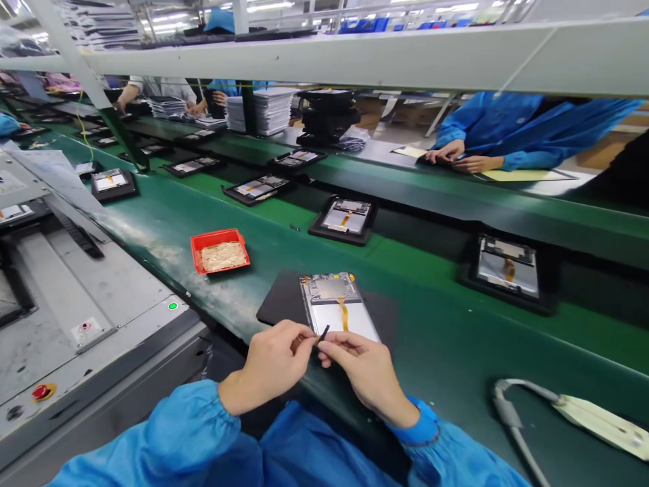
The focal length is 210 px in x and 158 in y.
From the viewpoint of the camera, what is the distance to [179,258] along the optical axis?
492 millimetres

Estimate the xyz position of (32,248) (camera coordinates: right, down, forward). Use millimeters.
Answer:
(-925, 22, 454)

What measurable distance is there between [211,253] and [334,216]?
388 mm

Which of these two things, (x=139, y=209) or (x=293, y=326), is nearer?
(x=293, y=326)

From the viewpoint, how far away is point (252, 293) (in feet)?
1.503

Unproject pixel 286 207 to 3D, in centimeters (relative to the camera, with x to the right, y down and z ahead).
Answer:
(-12.4, -15.5, 69.7)

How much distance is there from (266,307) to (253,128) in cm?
129.8

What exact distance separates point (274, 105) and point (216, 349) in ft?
4.772

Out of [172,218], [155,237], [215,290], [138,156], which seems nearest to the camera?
[215,290]

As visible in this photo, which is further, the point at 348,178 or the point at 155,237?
the point at 348,178

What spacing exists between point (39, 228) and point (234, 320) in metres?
0.867

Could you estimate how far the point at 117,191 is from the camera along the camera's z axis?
63.5 cm

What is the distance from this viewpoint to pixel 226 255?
504mm

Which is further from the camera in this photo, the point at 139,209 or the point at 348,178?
the point at 348,178

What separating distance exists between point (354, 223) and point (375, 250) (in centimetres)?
12.6

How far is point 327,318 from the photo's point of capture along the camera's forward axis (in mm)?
425

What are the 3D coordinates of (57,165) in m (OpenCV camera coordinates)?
(-0.575, -0.232, 0.323)

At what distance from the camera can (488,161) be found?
1025 mm

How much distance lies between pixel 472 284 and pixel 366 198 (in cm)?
41.8

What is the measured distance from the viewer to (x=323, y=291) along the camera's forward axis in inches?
18.44

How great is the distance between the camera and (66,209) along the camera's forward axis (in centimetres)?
39.9

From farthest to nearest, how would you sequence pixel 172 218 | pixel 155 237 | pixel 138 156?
pixel 138 156
pixel 172 218
pixel 155 237

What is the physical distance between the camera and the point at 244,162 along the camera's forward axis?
907mm
